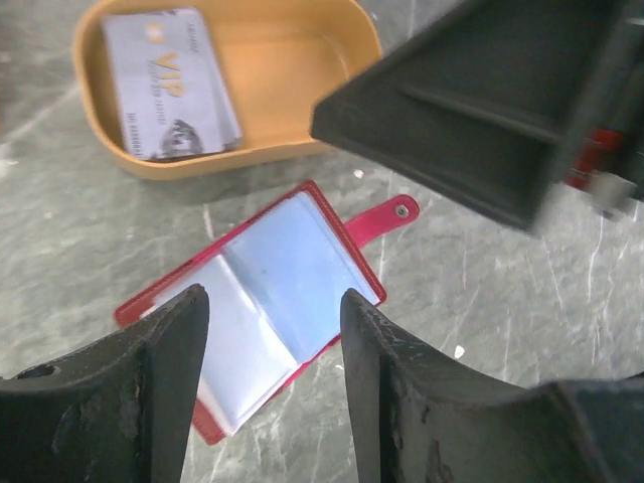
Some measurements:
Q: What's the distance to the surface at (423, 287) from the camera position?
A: 34.1 cm.
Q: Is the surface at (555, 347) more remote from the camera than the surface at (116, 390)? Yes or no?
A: Yes.
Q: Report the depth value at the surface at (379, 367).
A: 8.4 cm.
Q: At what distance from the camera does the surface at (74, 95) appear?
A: 25.7 cm.
